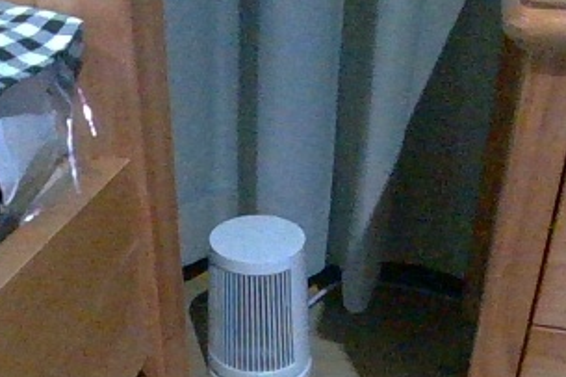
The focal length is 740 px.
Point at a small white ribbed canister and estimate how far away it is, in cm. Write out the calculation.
Location: (257, 357)
Edge pixels: (208, 307), (307, 307)
Span in the image = 307 - 208 = 99 px
Real span ≈ 11.5 cm
Distance from the camera = focal length · real span / span in the image = 740 · 11.5 / 99 = 86.0 cm
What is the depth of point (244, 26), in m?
0.863
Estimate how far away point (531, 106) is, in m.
0.467
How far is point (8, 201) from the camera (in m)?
0.366
